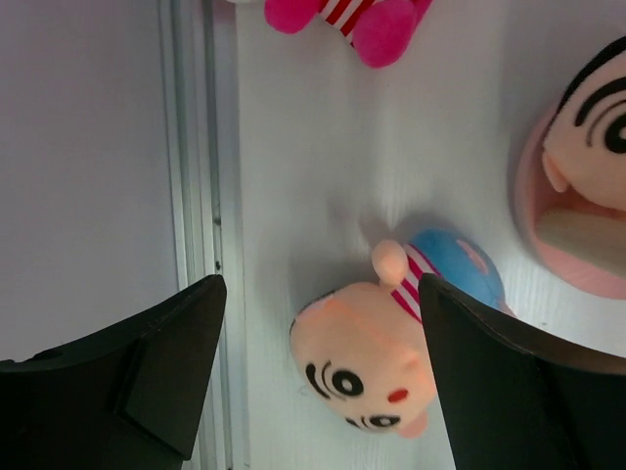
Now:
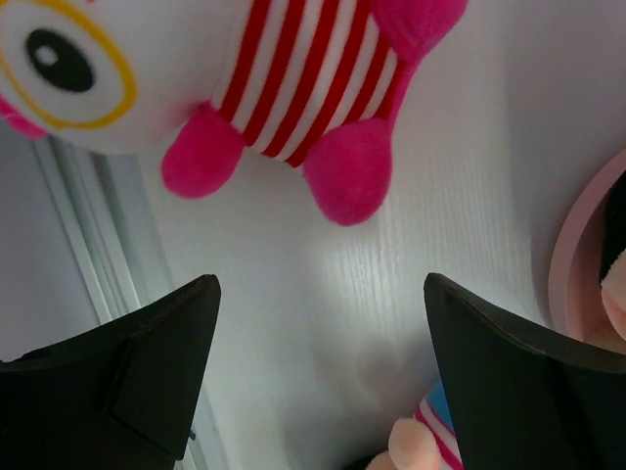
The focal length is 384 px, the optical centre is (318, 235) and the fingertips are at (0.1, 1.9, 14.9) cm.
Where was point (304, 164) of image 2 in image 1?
[353, 28]
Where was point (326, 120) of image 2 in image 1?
out of view
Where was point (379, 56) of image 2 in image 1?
out of view
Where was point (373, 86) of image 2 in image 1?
out of view
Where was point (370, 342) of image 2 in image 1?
[372, 199]
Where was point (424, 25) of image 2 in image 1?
out of view
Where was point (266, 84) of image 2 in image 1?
out of view
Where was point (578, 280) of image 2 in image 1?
[535, 166]
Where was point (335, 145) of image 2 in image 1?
[380, 8]
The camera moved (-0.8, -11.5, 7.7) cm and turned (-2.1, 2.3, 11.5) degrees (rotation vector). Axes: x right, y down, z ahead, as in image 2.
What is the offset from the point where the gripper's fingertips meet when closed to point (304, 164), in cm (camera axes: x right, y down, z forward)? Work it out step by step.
In image 1: (353, 28)
Lens distortion: small
Corrected for the turn = (353, 28) rotated by (2.1, -2.3, -11.5) degrees = (294, 8)
Disparity in y = 8 - 164 = -156 px
Pixels from centre = 8 - 235 = -227 px
Depth = (focal length × move down - pixels from centre × move ahead) / disparity = (384 × (-11.5) - (-227) × 7.7) / (-156) = (-4416 - (-1747.9)) / (-156) = -2668.1 / (-156) = 17.1 cm
Right of the camera = (x - centre x) × depth / focal length = (304 - 318) × 17.1 / 384 = -0.6 cm
Down from the camera = (y - centre y) × depth / focal length = (164 - 235) × 17.1 / 384 = -3.2 cm
Offset = (right, down, depth) - fingertips = (-0.6, -3.2, 17.1) - (0.1, 1.9, 14.9) = (-0.7, -5.1, 2.2) cm
Between the fingers? no
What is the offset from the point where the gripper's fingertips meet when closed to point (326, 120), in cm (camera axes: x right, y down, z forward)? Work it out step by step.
In image 1: out of view, so can't triangulate
Estimated depth ≈ 15.2 cm
Right of the camera = (x - centre x) × depth / focal length = (326 - 318) × 15.2 / 384 = 0.3 cm
Down from the camera = (y - centre y) × depth / focal length = (120 - 235) × 15.2 / 384 = -4.6 cm
Offset = (right, down, depth) - fingertips = (0.3, -4.6, 15.2) - (0.1, 1.9, 14.9) = (0.2, -6.5, 0.3) cm
Between the fingers? no
